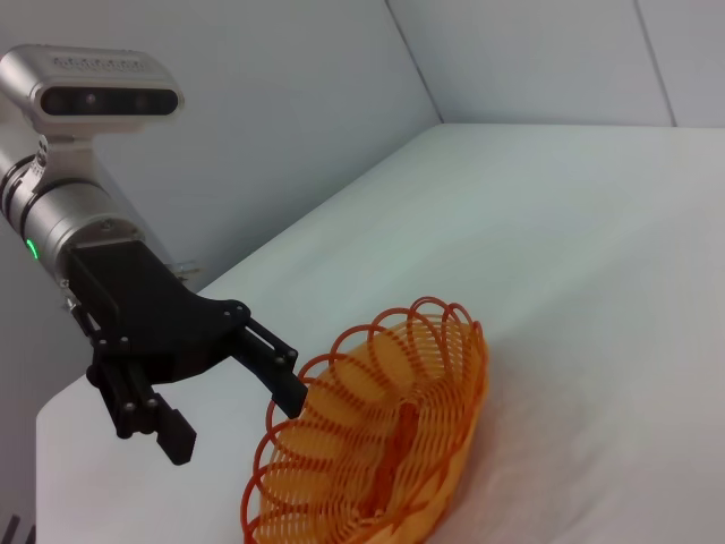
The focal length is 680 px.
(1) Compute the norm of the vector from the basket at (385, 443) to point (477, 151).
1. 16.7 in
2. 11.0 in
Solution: 1.
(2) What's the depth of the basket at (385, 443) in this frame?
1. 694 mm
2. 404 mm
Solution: 2.
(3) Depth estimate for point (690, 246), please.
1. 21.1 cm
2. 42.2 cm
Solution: 2.
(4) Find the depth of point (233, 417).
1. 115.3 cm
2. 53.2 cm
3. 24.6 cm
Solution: 2.
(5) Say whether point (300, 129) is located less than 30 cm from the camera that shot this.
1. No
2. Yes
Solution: 1.
